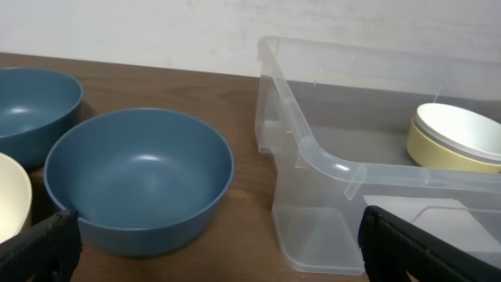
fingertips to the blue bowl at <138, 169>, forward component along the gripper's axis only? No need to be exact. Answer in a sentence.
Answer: For the fingertips to be even with the blue bowl at <138, 169>, the arm must advance 21 cm.
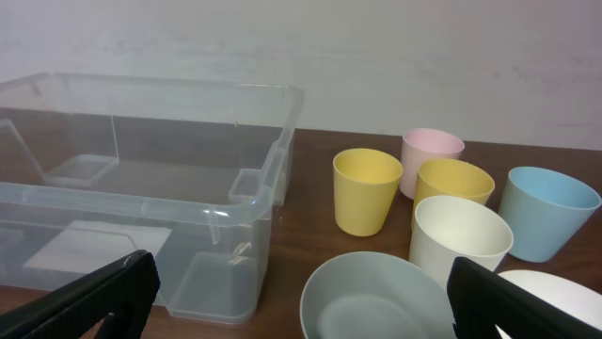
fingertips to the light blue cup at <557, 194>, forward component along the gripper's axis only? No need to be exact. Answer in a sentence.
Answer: For the fingertips to be even with the light blue cup at <557, 194>, the arm must advance 22 cm.
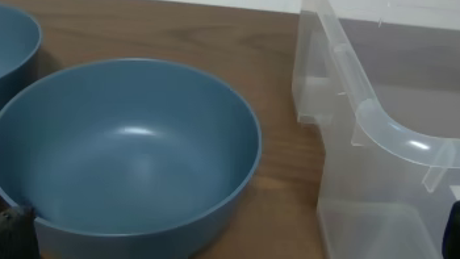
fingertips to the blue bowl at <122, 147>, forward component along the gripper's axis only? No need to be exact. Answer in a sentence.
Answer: For the fingertips to be even with the blue bowl at <122, 147>, the arm must advance 21 cm.
